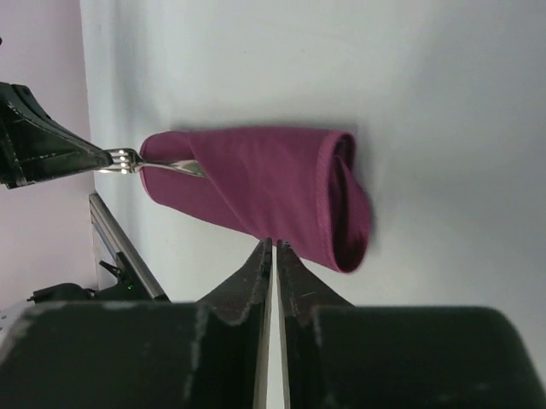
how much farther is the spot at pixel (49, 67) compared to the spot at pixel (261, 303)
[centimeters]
52.0

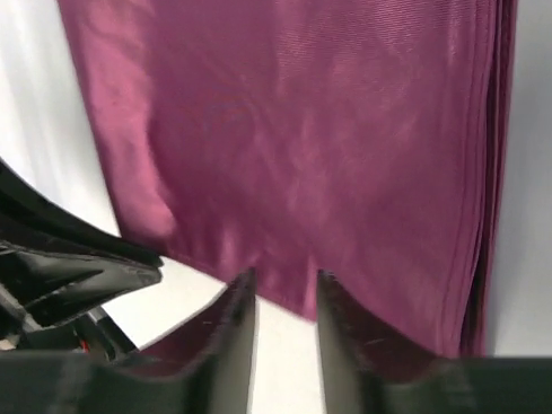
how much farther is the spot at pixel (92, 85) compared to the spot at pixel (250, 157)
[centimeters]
7.5

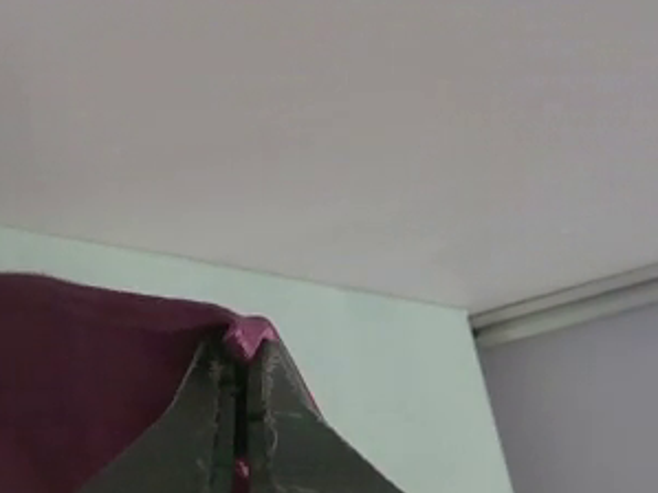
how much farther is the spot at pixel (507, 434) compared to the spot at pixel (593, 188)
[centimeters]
34.7

